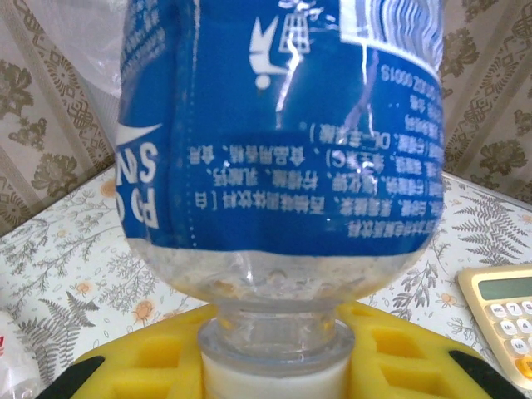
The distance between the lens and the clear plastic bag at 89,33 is 24.2 cm.
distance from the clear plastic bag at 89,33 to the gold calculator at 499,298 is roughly 47.9 cm
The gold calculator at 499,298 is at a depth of 36.4 cm.
